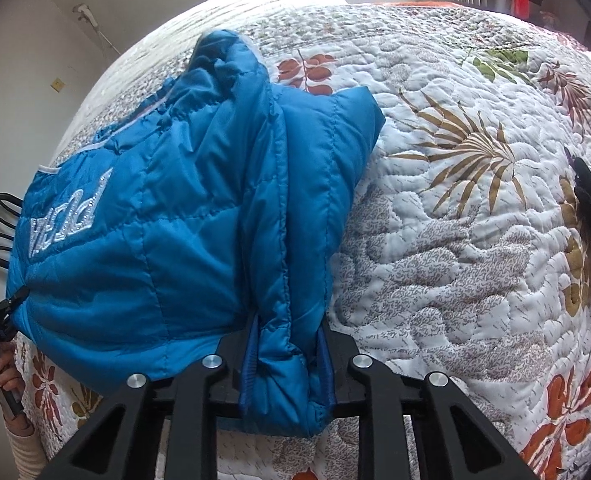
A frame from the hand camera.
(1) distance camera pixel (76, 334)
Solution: 4.2 inches
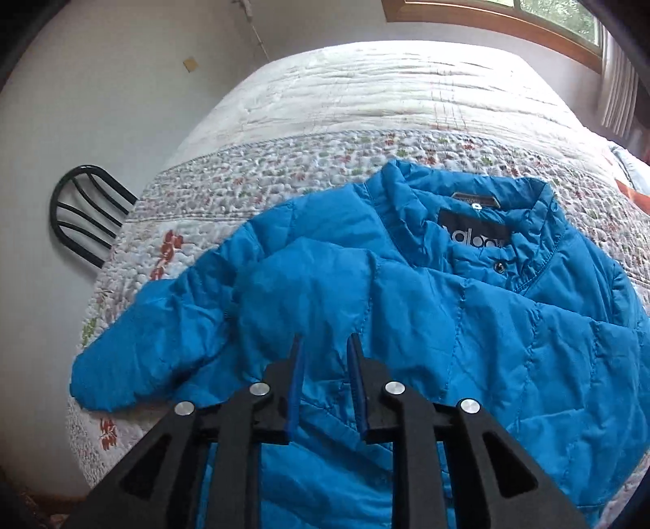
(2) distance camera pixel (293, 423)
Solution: 2.7 inches
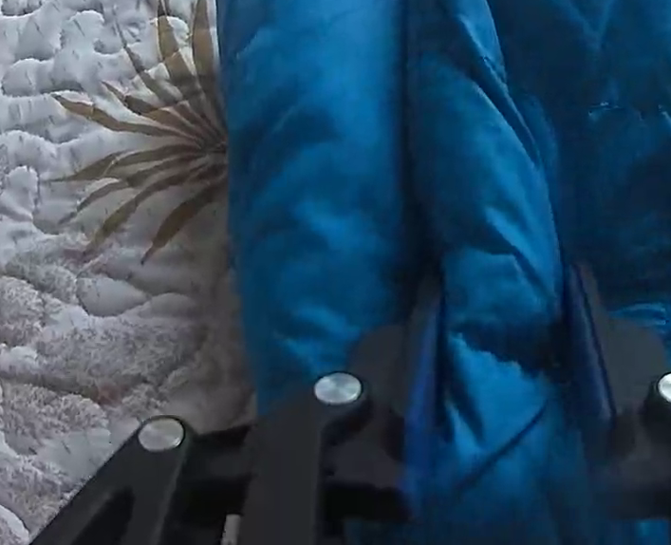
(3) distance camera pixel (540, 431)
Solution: 3.8 inches
